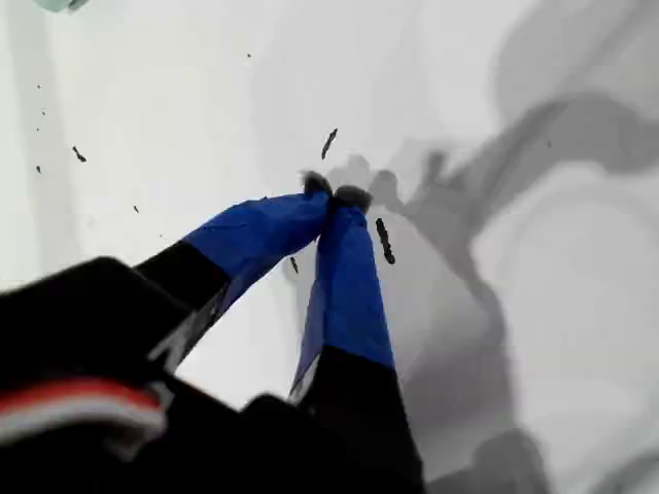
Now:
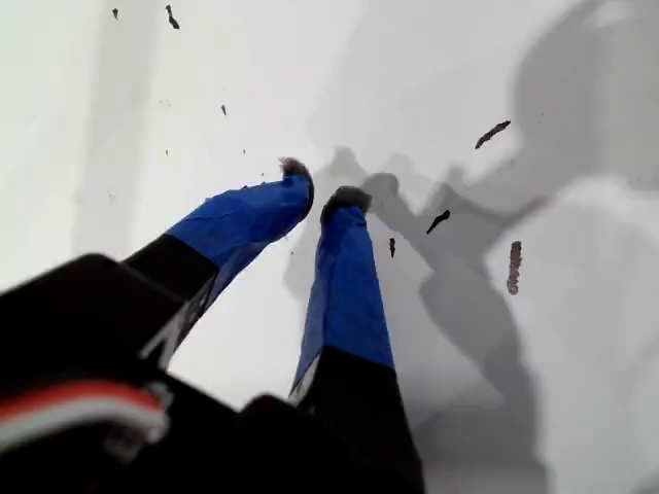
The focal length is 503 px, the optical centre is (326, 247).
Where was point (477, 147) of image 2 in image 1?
[322, 157]
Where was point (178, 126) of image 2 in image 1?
[107, 236]
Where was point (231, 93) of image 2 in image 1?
[137, 193]
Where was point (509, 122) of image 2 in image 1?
[335, 130]
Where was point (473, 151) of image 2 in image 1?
[320, 162]
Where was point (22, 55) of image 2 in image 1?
out of view
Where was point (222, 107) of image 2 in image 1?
[135, 207]
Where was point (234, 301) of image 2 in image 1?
[192, 368]
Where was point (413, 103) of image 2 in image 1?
[266, 144]
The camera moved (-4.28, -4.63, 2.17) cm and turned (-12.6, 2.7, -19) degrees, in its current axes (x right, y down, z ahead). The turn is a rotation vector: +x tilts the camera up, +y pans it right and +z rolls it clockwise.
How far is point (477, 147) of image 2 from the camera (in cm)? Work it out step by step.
Match in image 1: (322, 157)
Lens distortion: small
With the camera's turn undone = (322, 157) rotated by (12.6, -2.7, 19) degrees = (348, 38)
Parallax in x = 348 - 477 = -129 px
Pixels from centre = 348 - 326 = 22 px
Depth = (focal length · move right - pixels from centre · move ahead) / parallax = (503 · (-4.28) - 22 · 2.17) / (-129) = (-2152.84 - 47.74) / (-129) = -2200.58 / (-129) = 17.1 cm
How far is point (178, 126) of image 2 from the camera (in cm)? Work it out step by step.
Match in image 1: (107, 236)
Lens distortion: small
With the camera's turn undone = (107, 236) rotated by (12.6, -2.7, 19) degrees = (103, 42)
Parallax in y = 42 - 126 = -84 px
Pixels from centre = 42 - 247 = -205 px
Depth = (focal length · move down - pixels from centre · move ahead) / parallax = (503 · (-4.63) - (-205) · 2.17) / (-84) = (-2328.89 - (-444.85)) / (-84) = -1884.04 / (-84) = 22.4 cm
